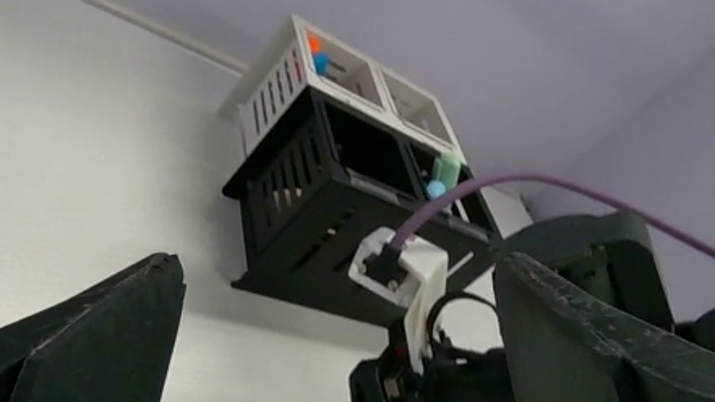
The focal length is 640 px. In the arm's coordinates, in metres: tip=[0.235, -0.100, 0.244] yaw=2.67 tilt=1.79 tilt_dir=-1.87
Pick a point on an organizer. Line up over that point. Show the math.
Organizer: at (308, 187)
Going straight down, the gripper lands: below the picture
Error right in the picture ~ 0.067 m
Error up in the picture ~ 0.252 m
Picture right, in the arm's axes = (cos(yaw), sin(yaw)) = (cos(2.67), sin(2.67)) = (-0.891, 0.454)
Picture up, in the arm's axes = (-sin(yaw), cos(yaw)) = (-0.454, -0.891)
Move = error right * picture right + error up * picture up = 0.067 * (-0.891, 0.454) + 0.252 * (-0.454, -0.891) = (-0.174, -0.194) m
New position = tip + move = (0.235, -0.100) + (-0.174, -0.194) = (0.061, -0.294) m
Distance to move = sqrt((-0.174)**2 + (-0.194)**2) = 0.261 m
Lined up before the move (within 0.02 m)? 0.261 >= 0.02, so no
